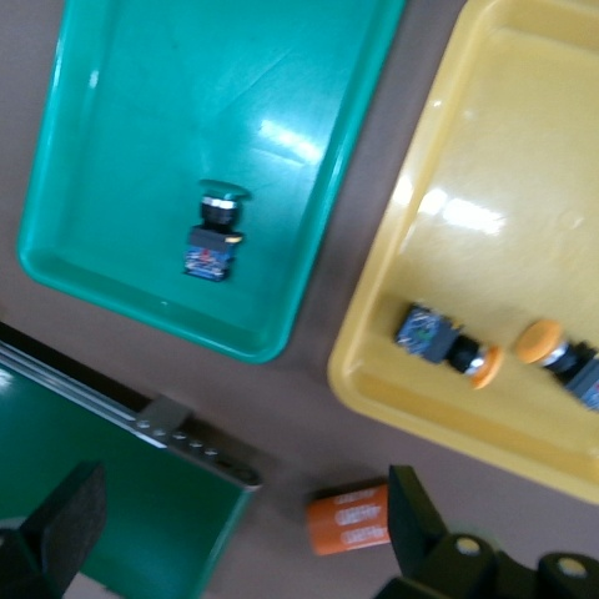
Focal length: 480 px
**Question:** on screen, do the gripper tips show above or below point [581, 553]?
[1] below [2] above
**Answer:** [2] above

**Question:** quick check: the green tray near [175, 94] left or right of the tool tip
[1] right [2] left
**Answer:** [2] left

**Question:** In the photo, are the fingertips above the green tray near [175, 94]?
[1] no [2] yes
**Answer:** [1] no

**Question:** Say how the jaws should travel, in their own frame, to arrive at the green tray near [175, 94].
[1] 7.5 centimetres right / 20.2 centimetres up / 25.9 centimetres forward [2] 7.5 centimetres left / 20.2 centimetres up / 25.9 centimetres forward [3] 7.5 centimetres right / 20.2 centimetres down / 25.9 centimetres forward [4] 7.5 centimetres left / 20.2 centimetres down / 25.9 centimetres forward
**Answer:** [2] 7.5 centimetres left / 20.2 centimetres up / 25.9 centimetres forward

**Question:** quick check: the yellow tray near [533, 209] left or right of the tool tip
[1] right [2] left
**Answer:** [1] right

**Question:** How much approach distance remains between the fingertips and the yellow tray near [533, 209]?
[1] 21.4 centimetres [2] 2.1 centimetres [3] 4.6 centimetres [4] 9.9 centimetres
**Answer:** [1] 21.4 centimetres

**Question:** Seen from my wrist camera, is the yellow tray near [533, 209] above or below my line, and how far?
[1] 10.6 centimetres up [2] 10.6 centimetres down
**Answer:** [1] 10.6 centimetres up

